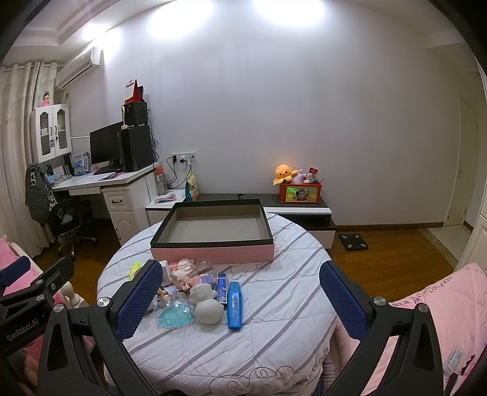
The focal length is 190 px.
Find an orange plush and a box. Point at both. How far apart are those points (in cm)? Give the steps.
Orange plush: at (285, 174), depth ≈ 141.0 cm
Box: at (308, 193), depth ≈ 141.1 cm
Gap in the image plane ≈ 24.1 cm
Depth gap = 141.1 − 141.0 = 0.1 cm
Straight-line distance = √(gap in the image plane² + depth gap²) = √(24.1² + 0.1²) = 24.1 cm
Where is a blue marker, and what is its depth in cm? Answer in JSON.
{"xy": [234, 296], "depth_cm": 30.8}
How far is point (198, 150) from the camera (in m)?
1.567
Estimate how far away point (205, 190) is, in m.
1.713
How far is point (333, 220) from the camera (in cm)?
171.3
